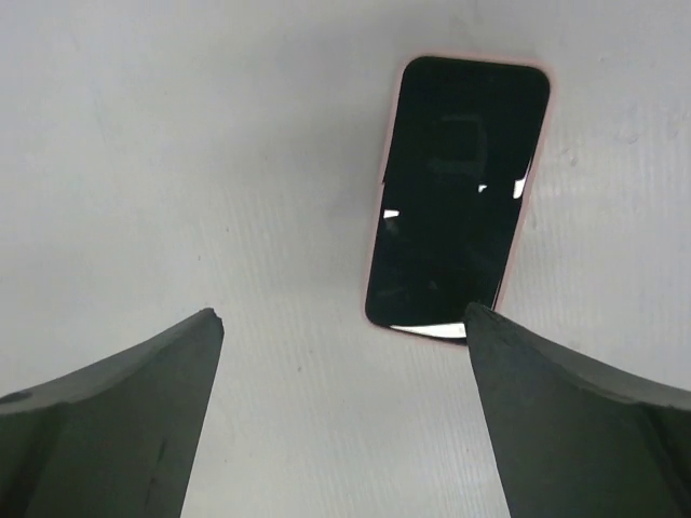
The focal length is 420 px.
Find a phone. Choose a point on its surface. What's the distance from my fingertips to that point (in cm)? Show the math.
Where the fingertips would meet: at (342, 314), depth ≈ 14.9 cm
Phone: at (466, 124), depth ≈ 21.2 cm
Forward = object depth − fingertip depth = 21.2 − 14.9 = 6.3 cm
Right of the fingertips ≈ 6.2 cm
Down from the fingertips ≈ -8.9 cm
Total distance = √(forward² + right² + down²) = √(6.3² + 6.2² + (-8.9)²) = 12.5 cm
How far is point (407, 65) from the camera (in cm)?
21.1
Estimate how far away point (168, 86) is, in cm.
24.2
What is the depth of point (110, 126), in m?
0.26
